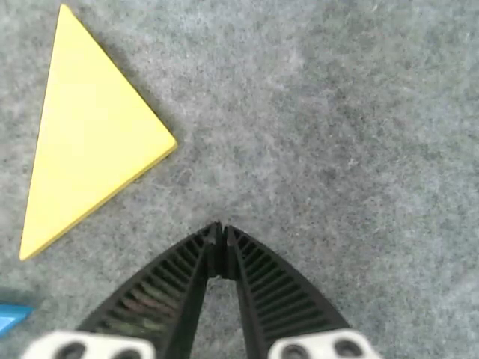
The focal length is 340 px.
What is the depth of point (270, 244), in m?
0.14
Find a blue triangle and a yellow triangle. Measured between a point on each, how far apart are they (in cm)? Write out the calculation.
Blue triangle: at (12, 314), depth ≈ 11.6 cm
Yellow triangle: at (102, 136), depth ≈ 12.5 cm
Gap in the image plane ≈ 6.8 cm
Depth gap = 12.5 - 11.6 = 0.9 cm
Distance = √(gap in the image plane² + depth gap²) = √(6.8² + 0.9²) = 6.9 cm
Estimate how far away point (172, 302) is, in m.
0.09
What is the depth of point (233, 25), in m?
0.14
